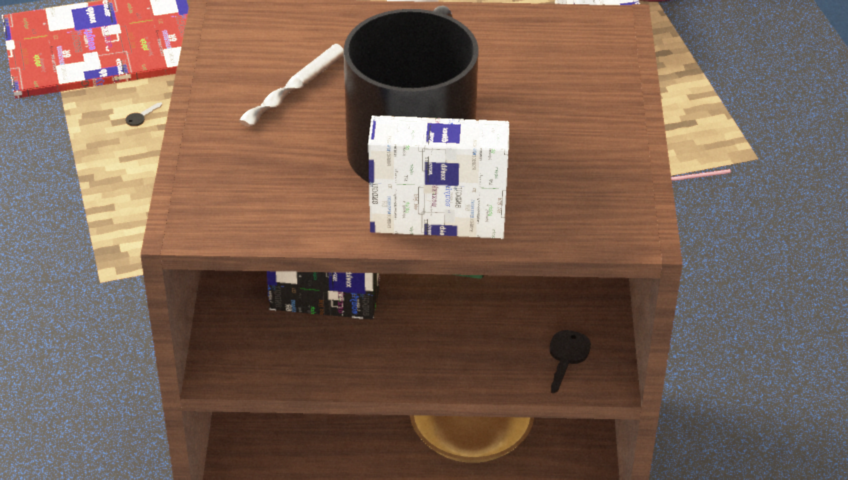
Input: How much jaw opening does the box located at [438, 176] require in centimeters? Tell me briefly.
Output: About 8.2 centimeters.
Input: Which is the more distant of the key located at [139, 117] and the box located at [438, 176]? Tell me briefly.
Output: Farther: the key
